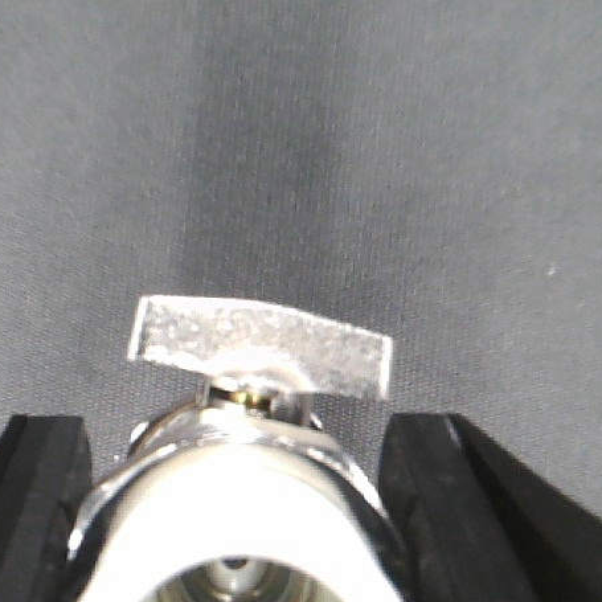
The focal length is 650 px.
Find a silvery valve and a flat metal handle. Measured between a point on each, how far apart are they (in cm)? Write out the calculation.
Silvery valve: at (236, 507), depth: about 8.5 cm
Flat metal handle: at (261, 344), depth: about 11.0 cm
Offset in the image plane: about 1.9 cm
Depth offset = 11.0 - 8.5 = 2.5 cm
Straight-line distance = sqrt(offset in the image plane^2 + depth offset^2) = sqrt(1.9^2 + 2.5^2) = 3.1 cm
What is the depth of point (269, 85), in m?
0.265
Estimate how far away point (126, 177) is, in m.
0.262
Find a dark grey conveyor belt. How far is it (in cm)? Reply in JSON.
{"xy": [12, 148], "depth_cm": 26.1}
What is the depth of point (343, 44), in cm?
26.6
